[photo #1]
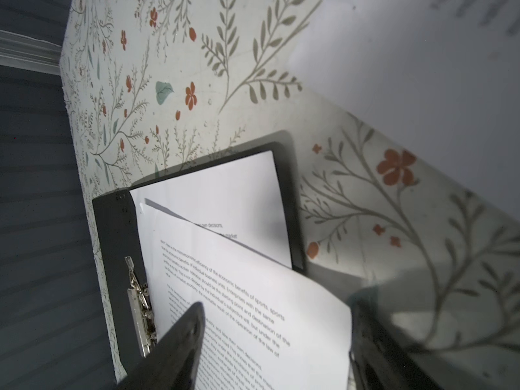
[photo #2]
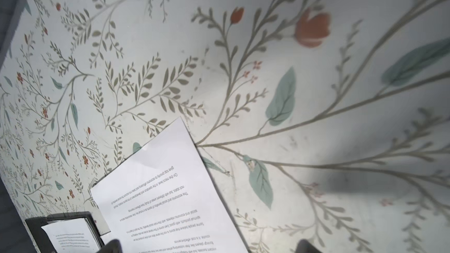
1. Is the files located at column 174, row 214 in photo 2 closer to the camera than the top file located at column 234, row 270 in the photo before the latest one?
No
